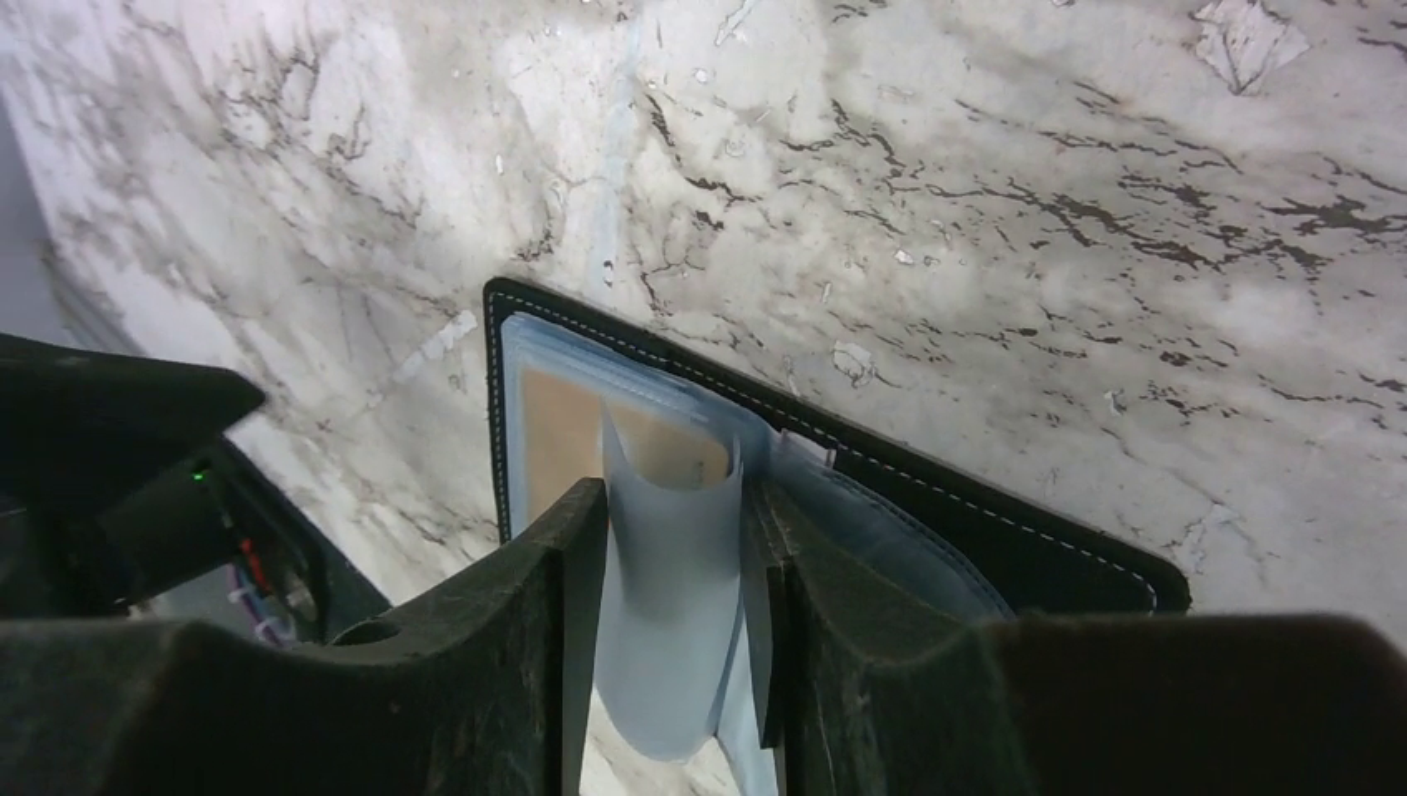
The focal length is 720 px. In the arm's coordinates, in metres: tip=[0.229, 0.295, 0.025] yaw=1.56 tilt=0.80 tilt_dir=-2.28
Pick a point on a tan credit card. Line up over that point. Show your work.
Tan credit card: pixel (676, 455)
Spot straight below the gripper: (676, 491)
Gap right in the picture ≈ -0.001 m
Gap up in the picture ≈ 0.008 m
Picture right, in the arm's axes = (cos(yaw), sin(yaw)) = (cos(1.56), sin(1.56)) = (0.011, 1.000)
Picture up, in the arm's axes = (-sin(yaw), cos(yaw)) = (-1.000, 0.011)
Move = gap right * picture right + gap up * picture up = -0.001 * (0.011, 1.000) + 0.008 * (-1.000, 0.011) = (-0.008, -0.001) m
New position = tip + move = (0.229, 0.295) + (-0.008, -0.001) = (0.221, 0.294) m
Length of the move = sqrt((-0.008)^2 + (-0.001)^2) = 0.008 m
Lined up to begin with (within 0.02 m)? 0.008 < 0.02, so yes
